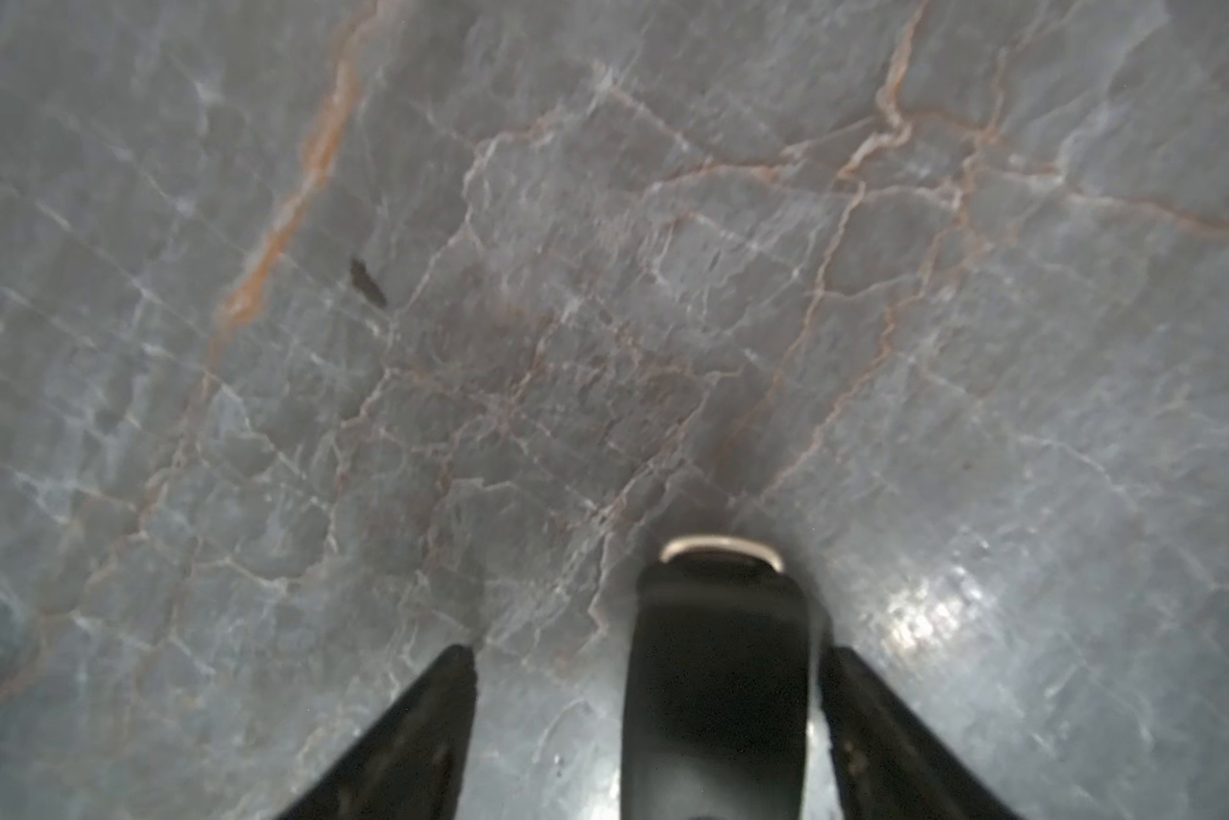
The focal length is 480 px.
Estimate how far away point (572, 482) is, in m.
0.10
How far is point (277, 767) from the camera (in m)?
0.11
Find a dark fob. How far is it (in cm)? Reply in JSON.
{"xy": [715, 703], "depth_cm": 7.9}
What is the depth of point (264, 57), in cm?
9.1
